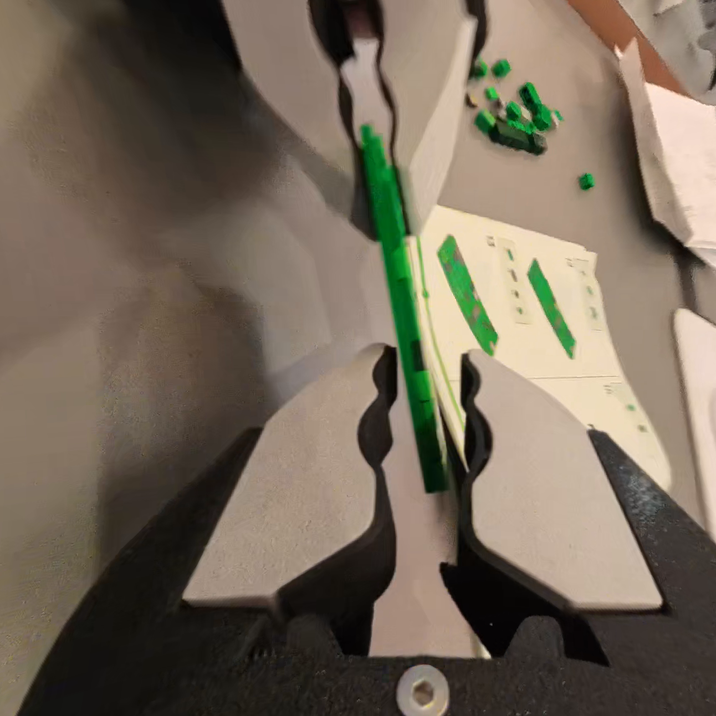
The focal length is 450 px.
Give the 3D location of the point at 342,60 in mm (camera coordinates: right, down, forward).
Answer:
(-3, -101, 164)

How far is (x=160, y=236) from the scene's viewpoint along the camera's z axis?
167 millimetres

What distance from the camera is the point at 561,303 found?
282 millimetres

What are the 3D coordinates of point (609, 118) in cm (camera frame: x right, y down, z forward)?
(24.6, -23.0, 41.4)

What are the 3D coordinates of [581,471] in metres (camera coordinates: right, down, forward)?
(0.042, 0.022, 0.077)

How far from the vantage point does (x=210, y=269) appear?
0.172 m

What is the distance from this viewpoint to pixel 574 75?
1.288 feet

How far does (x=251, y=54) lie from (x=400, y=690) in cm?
14.5

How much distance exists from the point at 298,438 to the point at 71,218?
0.112 m

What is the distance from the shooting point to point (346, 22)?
0.166m

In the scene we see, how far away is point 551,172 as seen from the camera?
1.065ft

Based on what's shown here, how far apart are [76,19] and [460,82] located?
137 mm

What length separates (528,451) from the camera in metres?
0.083

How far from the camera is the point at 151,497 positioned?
141 millimetres

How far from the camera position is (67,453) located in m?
0.135
